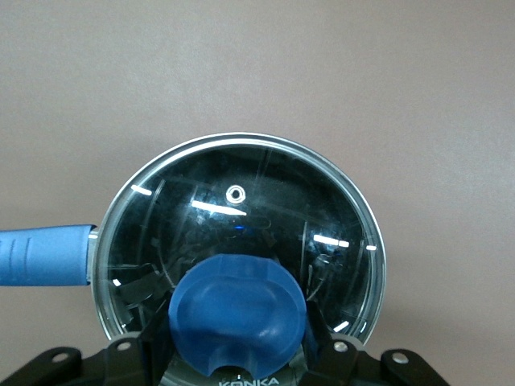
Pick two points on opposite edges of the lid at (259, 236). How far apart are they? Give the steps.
Physical span ≈ 16.0 cm
Opposite edges: (99, 233), (381, 239)
Span in the image = √((381 - 99)² + (239 - 233)²) = 282 px
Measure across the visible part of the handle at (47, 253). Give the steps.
Physical span ≈ 3.3 cm
Opposite edges: (47, 227), (47, 285)
Span in the image = 285 - 227 = 58 px
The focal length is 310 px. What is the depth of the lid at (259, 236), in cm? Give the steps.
Distance = focal length × physical span / span in the image = 310 × 16.0 / 282 = 17.6 cm
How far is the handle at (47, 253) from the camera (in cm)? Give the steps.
Distance = focal length × physical span / span in the image = 310 × 3.3 / 58 = 17.6 cm
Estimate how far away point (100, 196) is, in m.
0.259
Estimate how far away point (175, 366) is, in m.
0.177
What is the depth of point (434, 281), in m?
0.283
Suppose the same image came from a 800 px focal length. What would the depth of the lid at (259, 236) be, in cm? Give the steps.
Distance = focal length × physical span / span in the image = 800 × 16.0 / 282 = 45.4 cm
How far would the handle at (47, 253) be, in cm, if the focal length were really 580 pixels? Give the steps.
Distance = focal length × physical span / span in the image = 580 × 3.3 / 58 = 33.0 cm
